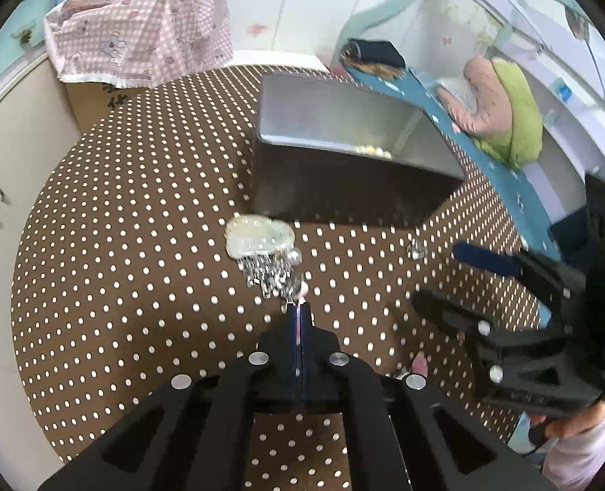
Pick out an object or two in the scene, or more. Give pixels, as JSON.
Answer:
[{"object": "beaded charm strand", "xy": [271, 274]}]

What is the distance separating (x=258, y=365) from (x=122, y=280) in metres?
0.115

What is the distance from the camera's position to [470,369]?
0.479 ft

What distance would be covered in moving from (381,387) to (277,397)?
0.104 ft

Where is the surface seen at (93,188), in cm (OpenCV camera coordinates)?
(-17.8, -5.0, 15.0)

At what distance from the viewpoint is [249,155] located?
0.197 meters

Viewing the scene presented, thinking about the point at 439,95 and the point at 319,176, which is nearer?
the point at 319,176

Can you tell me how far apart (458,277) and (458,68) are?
1987 millimetres

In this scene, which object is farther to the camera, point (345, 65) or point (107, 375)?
point (345, 65)

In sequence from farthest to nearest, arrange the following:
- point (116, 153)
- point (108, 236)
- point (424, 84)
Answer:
point (424, 84)
point (116, 153)
point (108, 236)

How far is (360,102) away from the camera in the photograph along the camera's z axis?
18.1 cm

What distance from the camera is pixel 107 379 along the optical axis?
9.6 centimetres

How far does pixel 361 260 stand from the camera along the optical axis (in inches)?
6.74

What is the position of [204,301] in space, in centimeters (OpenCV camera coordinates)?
(-5.8, 3.3, 13.5)

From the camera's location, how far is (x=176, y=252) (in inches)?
5.69

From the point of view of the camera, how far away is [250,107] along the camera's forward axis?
235mm

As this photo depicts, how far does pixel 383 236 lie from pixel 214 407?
6.69 inches

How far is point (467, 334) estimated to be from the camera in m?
0.101
